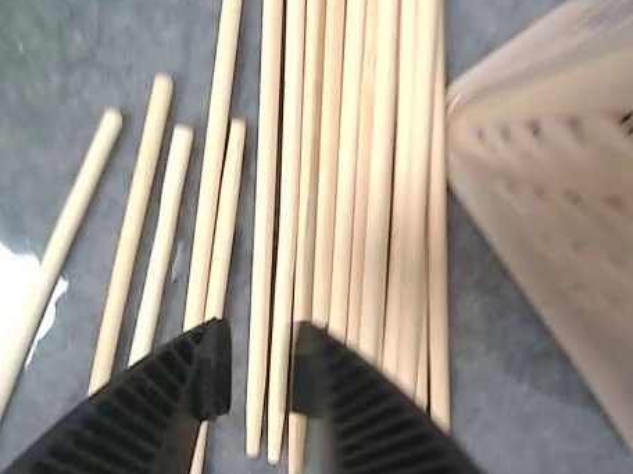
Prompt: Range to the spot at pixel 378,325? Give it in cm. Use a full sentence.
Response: The spot at pixel 378,325 has a depth from the camera of 19.6 cm.

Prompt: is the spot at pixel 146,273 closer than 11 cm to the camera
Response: No

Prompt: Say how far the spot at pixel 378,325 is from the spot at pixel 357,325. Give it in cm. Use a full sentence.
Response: Taking depth into account, the spot at pixel 378,325 and the spot at pixel 357,325 are 0.6 cm apart.

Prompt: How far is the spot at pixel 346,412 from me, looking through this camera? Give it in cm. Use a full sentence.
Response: The spot at pixel 346,412 lies at roughly 10.4 cm from the camera.

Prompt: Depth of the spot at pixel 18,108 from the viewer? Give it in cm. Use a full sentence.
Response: The distance between the camera and the spot at pixel 18,108 comes out to 18.0 cm.

